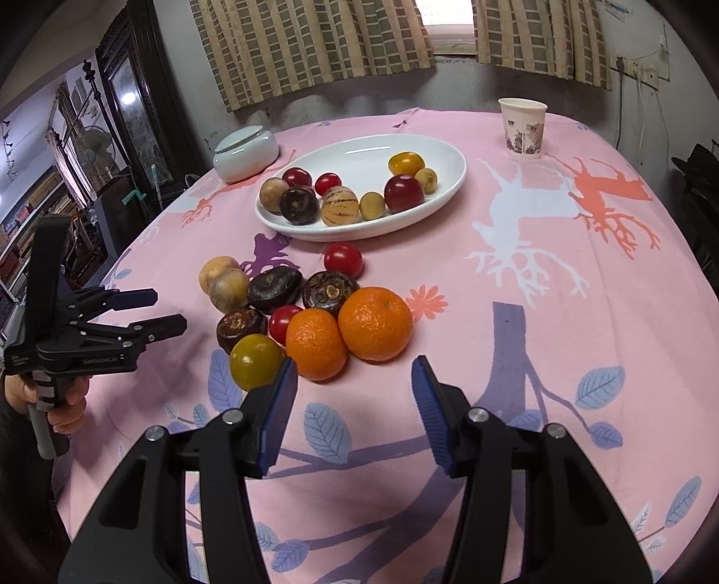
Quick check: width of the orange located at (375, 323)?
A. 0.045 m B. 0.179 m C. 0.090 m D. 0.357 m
A. 0.045 m
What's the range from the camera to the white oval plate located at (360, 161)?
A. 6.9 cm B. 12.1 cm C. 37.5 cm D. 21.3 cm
C. 37.5 cm
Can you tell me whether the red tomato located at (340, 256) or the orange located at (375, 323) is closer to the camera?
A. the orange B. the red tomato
A. the orange
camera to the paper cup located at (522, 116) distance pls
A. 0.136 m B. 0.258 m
B. 0.258 m
